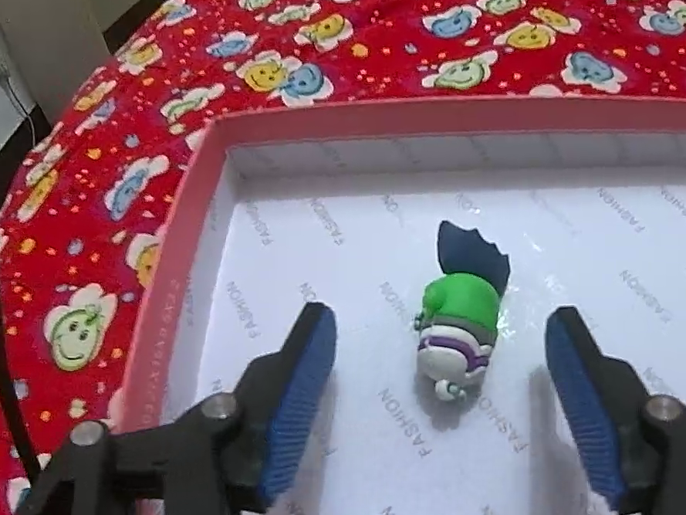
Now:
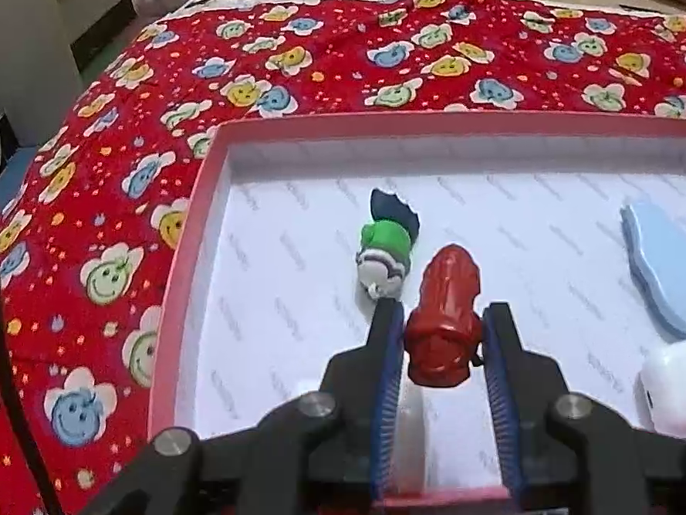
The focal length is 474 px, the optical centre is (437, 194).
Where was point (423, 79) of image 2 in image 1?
[498, 53]
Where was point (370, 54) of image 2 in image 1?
[427, 22]
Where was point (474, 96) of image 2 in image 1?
[567, 76]
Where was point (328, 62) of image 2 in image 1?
[373, 32]
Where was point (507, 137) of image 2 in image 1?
[621, 134]
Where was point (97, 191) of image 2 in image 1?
[77, 209]
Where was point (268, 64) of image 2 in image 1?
[298, 37]
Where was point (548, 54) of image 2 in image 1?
[644, 24]
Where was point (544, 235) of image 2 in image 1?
[681, 281]
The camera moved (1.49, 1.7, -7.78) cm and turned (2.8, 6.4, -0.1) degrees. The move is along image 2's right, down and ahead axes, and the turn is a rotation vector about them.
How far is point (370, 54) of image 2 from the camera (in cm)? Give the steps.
Same point in image 1: (427, 22)
Lens distortion: too large to triangulate
Estimated depth ≈ 36.8 cm
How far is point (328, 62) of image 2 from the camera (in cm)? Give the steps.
Same point in image 1: (373, 32)
Lens distortion: too large to triangulate
Estimated depth ≈ 35.6 cm
